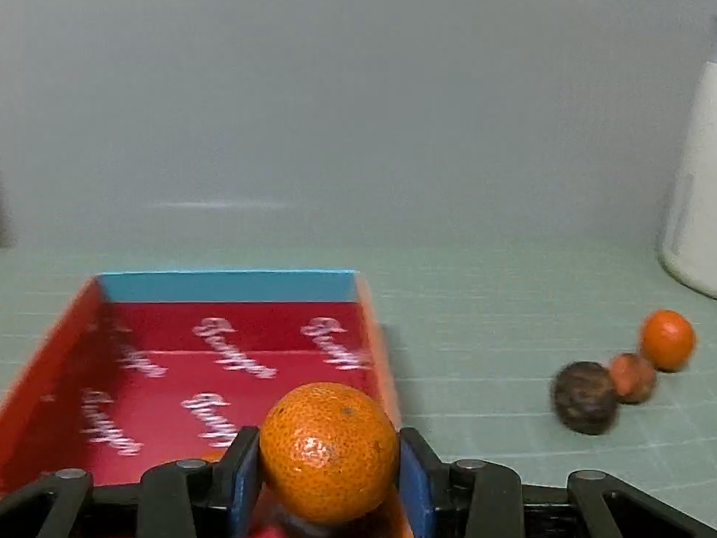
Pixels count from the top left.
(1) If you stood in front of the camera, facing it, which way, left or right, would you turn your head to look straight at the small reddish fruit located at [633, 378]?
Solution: left
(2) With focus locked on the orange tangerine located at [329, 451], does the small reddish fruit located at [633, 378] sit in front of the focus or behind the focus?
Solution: behind the focus
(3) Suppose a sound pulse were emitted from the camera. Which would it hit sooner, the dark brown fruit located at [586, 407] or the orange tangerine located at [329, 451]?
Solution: the orange tangerine
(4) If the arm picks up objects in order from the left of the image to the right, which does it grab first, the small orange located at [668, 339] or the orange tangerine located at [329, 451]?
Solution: the orange tangerine
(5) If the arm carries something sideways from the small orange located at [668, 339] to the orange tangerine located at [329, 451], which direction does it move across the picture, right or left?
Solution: left
